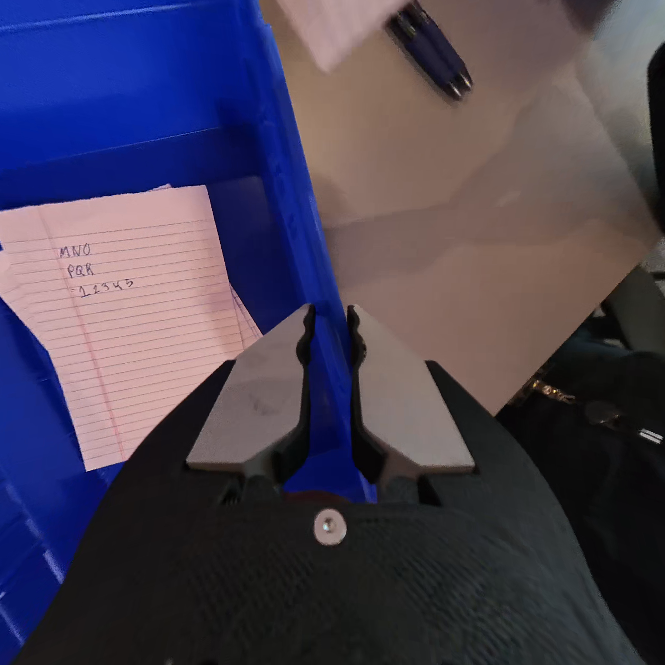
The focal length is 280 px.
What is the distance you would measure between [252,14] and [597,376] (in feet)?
1.546

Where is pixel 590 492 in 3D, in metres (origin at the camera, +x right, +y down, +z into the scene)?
(0.273, 0.169, 0.295)

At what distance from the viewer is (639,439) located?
0.967 ft

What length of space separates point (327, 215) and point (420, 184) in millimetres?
81

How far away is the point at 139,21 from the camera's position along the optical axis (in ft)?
0.364

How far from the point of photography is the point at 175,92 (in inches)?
5.81

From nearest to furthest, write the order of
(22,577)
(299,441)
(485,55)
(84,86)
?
1. (299,441)
2. (84,86)
3. (22,577)
4. (485,55)

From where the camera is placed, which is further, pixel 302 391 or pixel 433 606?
pixel 302 391

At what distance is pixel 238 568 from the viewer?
45 millimetres

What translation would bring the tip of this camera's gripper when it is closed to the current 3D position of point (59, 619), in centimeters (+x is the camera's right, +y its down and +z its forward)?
(-4.1, 5.8, -11.0)

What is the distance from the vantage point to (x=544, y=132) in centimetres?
23.5

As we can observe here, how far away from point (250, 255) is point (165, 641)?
0.637 feet

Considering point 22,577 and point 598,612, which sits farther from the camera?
point 22,577

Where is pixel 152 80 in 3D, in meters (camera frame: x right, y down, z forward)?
(-0.089, -0.124, 0.138)

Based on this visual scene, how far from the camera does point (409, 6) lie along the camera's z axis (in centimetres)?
19.4

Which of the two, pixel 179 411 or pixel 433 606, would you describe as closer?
pixel 433 606

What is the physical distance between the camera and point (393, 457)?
66mm

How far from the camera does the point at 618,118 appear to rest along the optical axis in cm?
24.4

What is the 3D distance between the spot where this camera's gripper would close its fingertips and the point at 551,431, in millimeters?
353

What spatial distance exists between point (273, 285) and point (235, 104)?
4.27 inches

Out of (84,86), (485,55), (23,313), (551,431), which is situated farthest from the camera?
(551,431)

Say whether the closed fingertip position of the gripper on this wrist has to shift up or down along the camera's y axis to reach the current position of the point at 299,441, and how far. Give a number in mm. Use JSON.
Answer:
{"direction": "down", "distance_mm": 43}

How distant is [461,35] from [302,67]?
12.6 cm

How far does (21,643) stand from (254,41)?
0.310 m

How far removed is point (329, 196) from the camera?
21.4 cm

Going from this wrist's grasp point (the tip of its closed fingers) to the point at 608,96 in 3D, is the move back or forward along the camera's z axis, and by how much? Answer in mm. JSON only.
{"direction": "forward", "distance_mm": 86}

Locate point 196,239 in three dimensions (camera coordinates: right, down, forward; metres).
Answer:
(-0.095, -0.065, 0.195)
